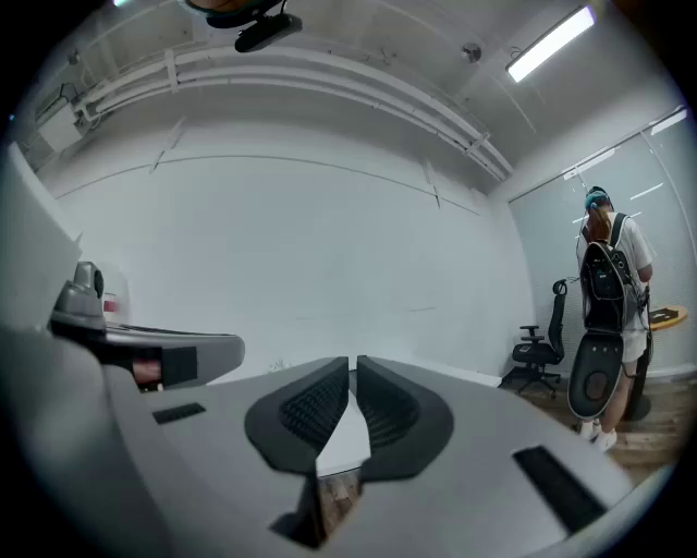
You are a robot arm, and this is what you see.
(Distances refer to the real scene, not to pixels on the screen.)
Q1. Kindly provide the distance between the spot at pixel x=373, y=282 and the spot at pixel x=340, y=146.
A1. 1119 mm

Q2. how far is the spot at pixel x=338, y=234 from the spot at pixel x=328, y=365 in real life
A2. 923 mm

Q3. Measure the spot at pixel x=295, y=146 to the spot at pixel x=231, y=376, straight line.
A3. 1478 mm

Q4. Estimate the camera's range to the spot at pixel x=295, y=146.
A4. 977 mm

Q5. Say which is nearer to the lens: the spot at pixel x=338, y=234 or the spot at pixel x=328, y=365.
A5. the spot at pixel x=328, y=365

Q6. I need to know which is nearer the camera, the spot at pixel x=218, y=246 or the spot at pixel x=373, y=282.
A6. the spot at pixel x=218, y=246

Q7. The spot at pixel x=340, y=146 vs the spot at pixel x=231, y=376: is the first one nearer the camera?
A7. nope

